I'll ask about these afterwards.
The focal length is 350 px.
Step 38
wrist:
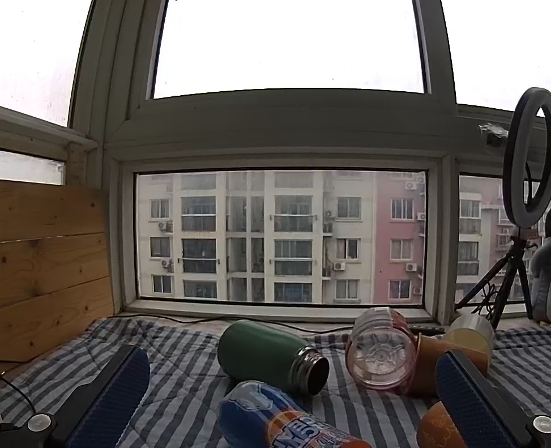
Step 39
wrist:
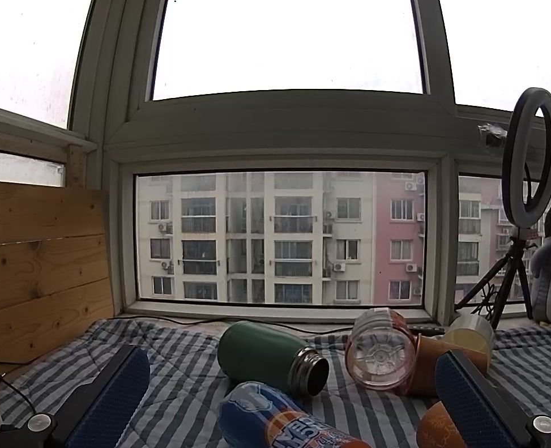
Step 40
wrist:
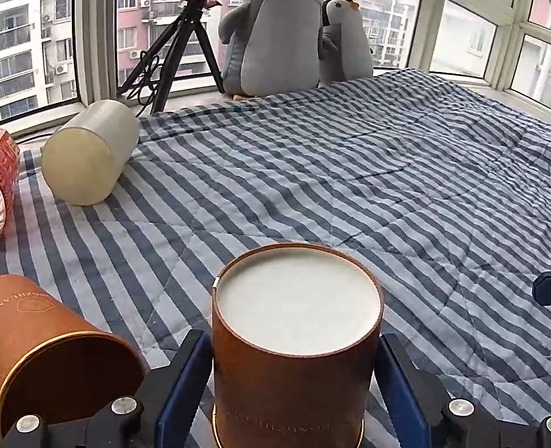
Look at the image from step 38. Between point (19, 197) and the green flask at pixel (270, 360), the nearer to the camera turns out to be the green flask at pixel (270, 360).
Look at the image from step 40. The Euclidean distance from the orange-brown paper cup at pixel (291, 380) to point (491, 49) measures 177.8cm.
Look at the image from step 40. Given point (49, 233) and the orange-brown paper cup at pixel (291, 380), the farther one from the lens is point (49, 233).
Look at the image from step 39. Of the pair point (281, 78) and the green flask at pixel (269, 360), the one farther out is point (281, 78).
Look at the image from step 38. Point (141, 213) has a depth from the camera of 75.6cm.
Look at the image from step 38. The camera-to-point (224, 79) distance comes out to 69.3cm.
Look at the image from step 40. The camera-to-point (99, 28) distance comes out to 40.8cm.
